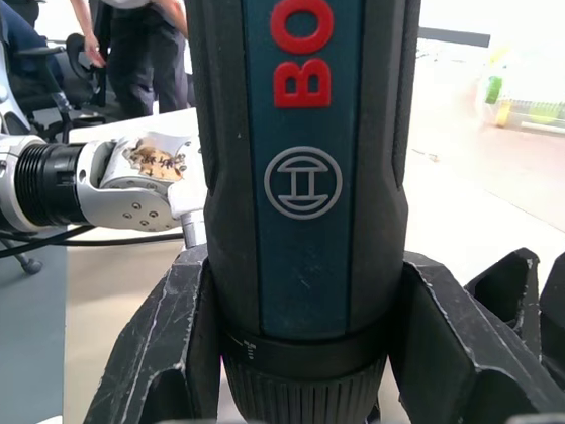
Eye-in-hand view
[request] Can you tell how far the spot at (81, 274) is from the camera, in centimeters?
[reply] Close to 31.9 centimeters.
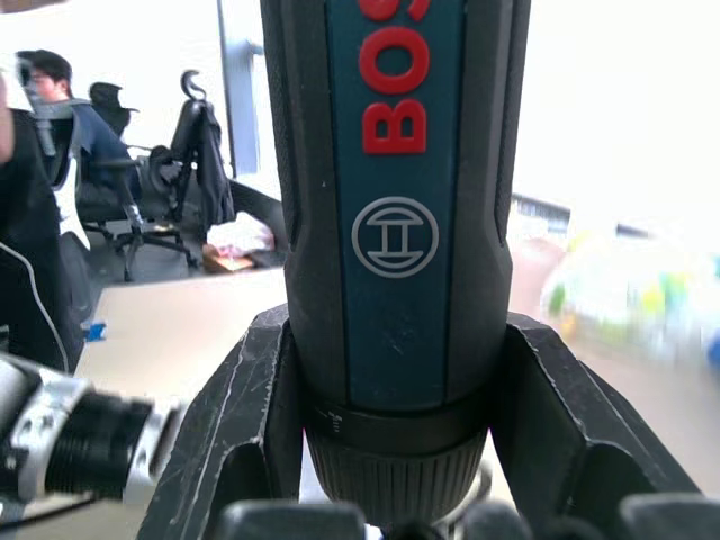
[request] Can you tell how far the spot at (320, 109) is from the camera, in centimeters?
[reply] Close to 5.7 centimeters.
